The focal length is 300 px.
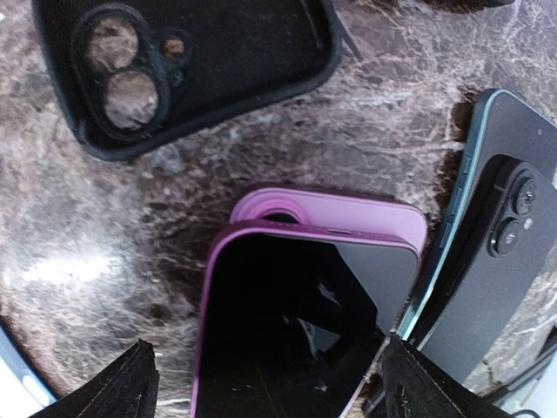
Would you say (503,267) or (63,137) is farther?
(503,267)

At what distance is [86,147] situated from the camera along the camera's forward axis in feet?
0.209

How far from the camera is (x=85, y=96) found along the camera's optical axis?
0.226 ft

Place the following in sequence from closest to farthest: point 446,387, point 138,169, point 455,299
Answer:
1. point 446,387
2. point 138,169
3. point 455,299

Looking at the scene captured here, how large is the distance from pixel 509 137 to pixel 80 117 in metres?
0.147

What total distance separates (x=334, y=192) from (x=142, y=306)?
7.7cm

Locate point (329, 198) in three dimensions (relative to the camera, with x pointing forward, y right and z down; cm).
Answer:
(8.8, 1.8, -0.3)

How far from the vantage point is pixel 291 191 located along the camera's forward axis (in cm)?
8.4

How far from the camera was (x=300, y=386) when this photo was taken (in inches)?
4.01

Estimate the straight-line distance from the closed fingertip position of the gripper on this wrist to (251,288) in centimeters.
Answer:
3.1

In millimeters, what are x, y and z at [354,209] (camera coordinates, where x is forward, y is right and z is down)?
(90, 26, 0)

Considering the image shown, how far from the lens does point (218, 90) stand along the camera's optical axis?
7.3 cm

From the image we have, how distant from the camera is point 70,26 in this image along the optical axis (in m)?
0.059

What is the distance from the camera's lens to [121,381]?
0.066 meters

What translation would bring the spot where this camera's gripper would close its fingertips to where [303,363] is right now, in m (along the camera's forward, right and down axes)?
(0.004, 0.011, 0.003)

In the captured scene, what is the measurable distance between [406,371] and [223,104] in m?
0.094

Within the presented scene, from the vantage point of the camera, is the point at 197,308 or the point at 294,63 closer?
the point at 294,63

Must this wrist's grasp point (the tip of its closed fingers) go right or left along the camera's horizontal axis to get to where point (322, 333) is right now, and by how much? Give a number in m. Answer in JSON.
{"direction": "right", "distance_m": 0.017}

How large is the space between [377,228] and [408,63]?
57 mm

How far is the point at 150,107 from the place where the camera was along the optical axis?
0.076 m

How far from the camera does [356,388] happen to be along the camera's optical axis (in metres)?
0.109

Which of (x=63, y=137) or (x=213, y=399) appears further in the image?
(x=213, y=399)

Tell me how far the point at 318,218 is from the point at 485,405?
2.84 inches

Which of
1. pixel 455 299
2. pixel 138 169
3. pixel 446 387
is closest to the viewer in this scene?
pixel 446 387

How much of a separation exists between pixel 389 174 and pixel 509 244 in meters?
0.064

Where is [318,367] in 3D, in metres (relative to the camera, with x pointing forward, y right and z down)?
(0.099, 0.018, 0.059)

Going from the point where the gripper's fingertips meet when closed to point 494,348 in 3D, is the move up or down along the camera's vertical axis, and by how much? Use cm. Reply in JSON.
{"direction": "down", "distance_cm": 4.9}
